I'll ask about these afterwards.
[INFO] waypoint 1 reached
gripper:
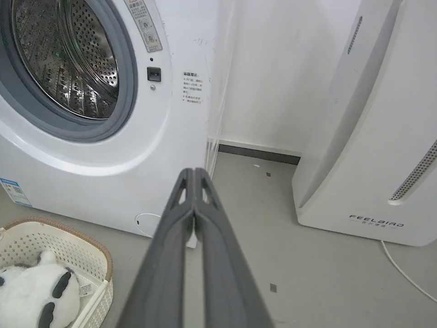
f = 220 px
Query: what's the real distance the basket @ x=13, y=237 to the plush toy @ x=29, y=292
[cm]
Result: Taking depth into account, the basket @ x=13, y=237 and the plush toy @ x=29, y=292 are 16.4 centimetres apart.
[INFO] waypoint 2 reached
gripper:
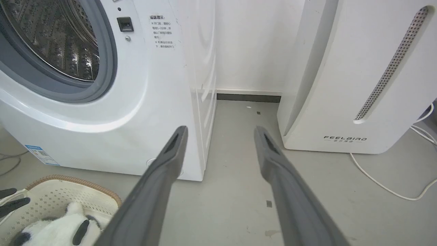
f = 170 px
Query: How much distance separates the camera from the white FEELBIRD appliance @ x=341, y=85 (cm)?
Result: The z-distance from the camera to the white FEELBIRD appliance @ x=341, y=85 is 44.3 centimetres.
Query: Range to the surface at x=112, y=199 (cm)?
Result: The surface at x=112, y=199 lies at roughly 39.6 centimetres from the camera.
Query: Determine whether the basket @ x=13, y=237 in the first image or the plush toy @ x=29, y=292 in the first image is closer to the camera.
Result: Comparing the basket @ x=13, y=237 in the first image with the plush toy @ x=29, y=292 in the first image, the nearer to the camera is the plush toy.
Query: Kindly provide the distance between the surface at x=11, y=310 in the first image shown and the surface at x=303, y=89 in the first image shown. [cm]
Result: Straight-line distance, the surface at x=11, y=310 in the first image shown to the surface at x=303, y=89 in the first image shown: 98.6 centimetres.
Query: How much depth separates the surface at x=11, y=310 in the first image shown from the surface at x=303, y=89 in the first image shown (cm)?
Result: Along the viewing axis, the surface at x=303, y=89 in the first image shown lies beyond the surface at x=11, y=310 in the first image shown by 47.9 centimetres.
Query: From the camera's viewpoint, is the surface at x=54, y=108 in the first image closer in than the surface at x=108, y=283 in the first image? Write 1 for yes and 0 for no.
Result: 0
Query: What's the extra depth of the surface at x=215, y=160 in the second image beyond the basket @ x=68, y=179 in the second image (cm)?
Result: How much farther the surface at x=215, y=160 in the second image is than the basket @ x=68, y=179 in the second image from the camera: 23.0 centimetres.
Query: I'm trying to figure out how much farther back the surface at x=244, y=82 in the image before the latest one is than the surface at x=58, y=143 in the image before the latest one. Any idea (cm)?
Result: Seen from the camera, the surface at x=244, y=82 in the image before the latest one lies further off than the surface at x=58, y=143 in the image before the latest one by about 36.9 centimetres.
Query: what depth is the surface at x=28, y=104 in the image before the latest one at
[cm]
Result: The surface at x=28, y=104 in the image before the latest one has a depth from the camera of 44.8 centimetres.
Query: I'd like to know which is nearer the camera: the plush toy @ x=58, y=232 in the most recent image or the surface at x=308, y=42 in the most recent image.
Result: In the depth comparison of the plush toy @ x=58, y=232 in the most recent image and the surface at x=308, y=42 in the most recent image, the closer one is the plush toy @ x=58, y=232 in the most recent image.
